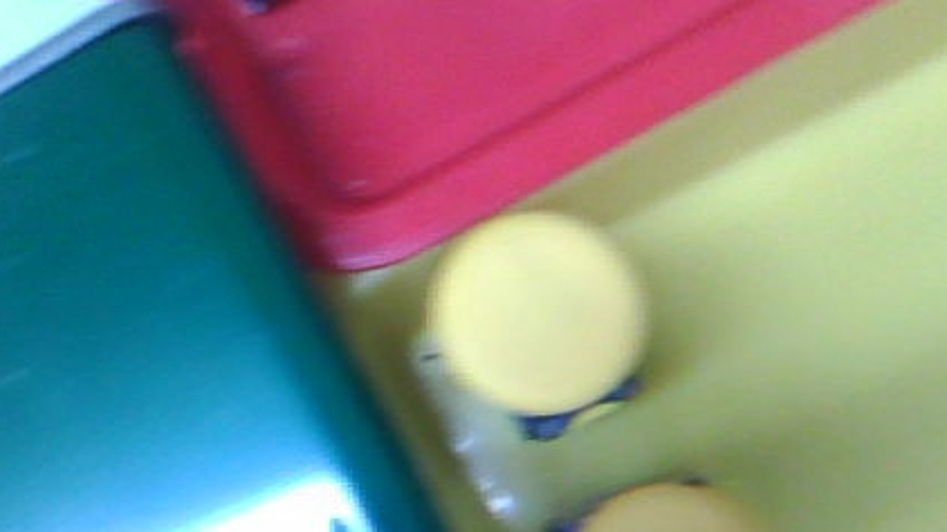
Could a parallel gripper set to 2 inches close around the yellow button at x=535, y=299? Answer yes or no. Yes
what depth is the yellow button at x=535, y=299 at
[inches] ~8.0 inches
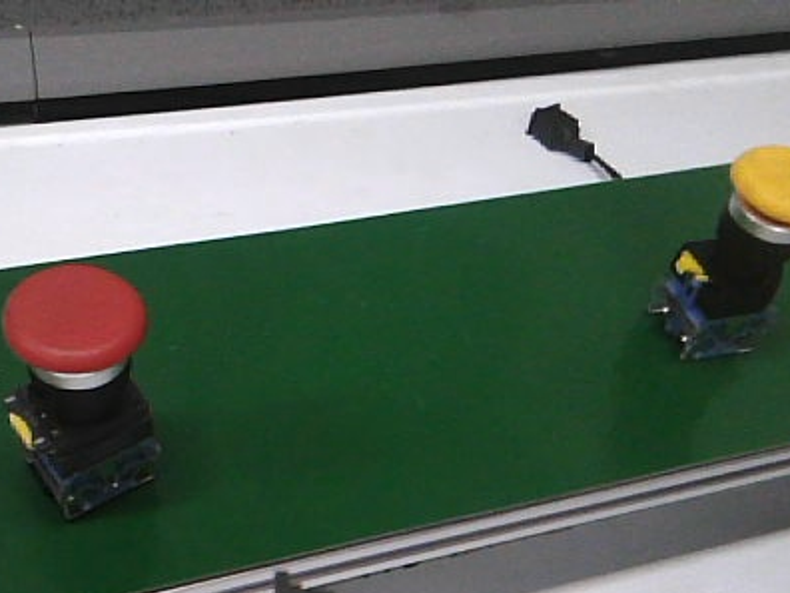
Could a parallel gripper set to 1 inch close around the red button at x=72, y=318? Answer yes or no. No
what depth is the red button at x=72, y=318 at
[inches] ~10.3 inches
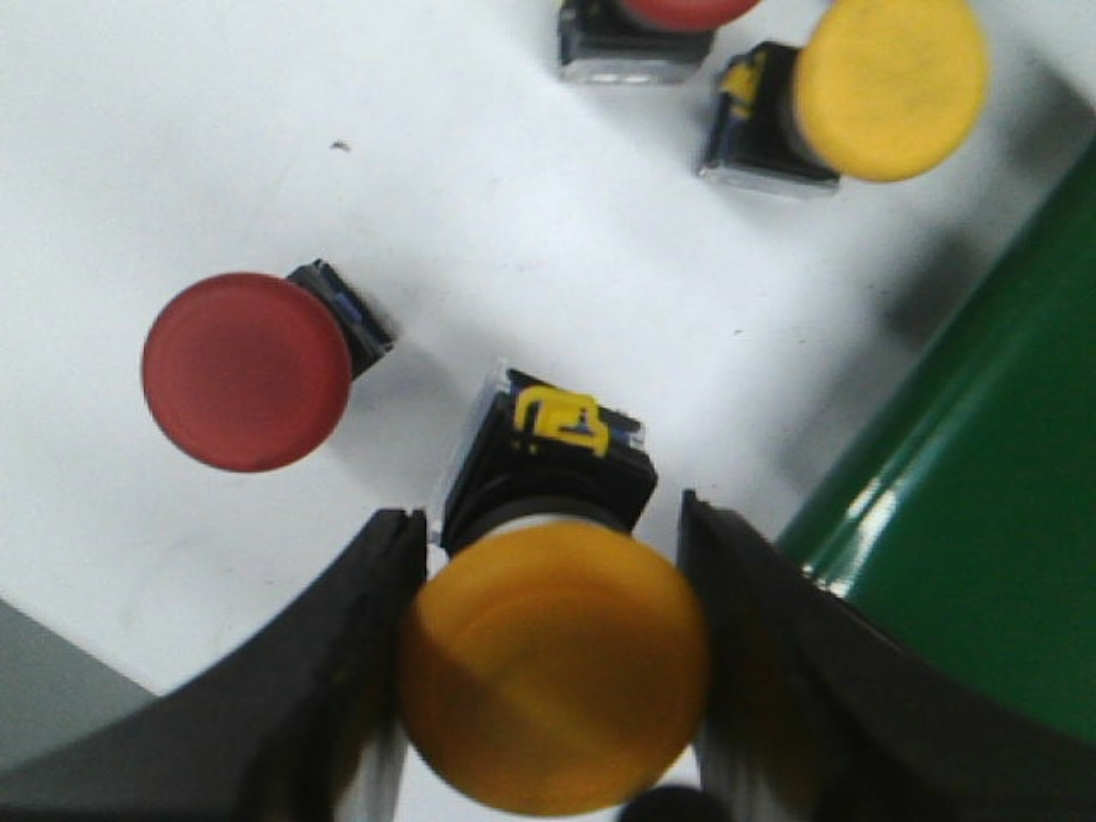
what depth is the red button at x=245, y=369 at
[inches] ~6.3 inches
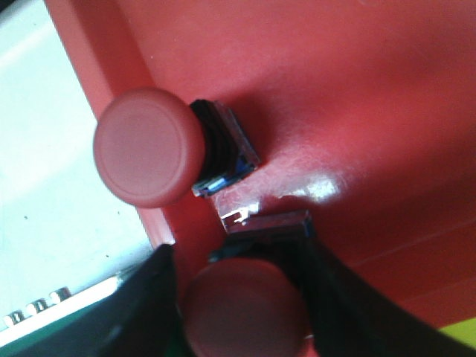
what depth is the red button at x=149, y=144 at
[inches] ~4.5 inches
